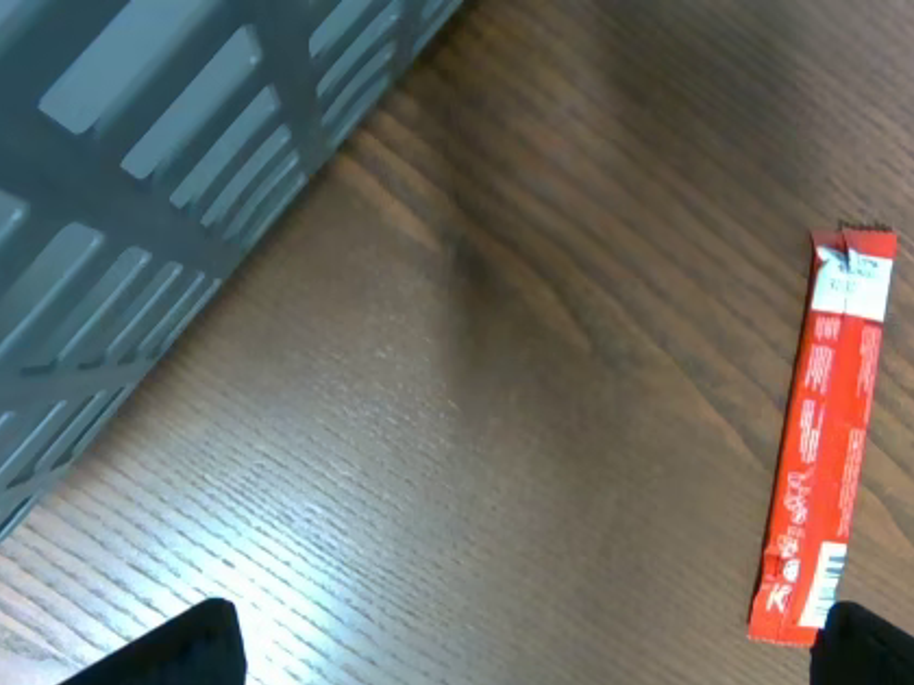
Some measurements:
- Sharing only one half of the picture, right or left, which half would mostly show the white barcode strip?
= right
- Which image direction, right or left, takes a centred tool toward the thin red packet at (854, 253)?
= right
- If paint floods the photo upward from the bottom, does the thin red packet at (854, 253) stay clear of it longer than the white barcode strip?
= yes
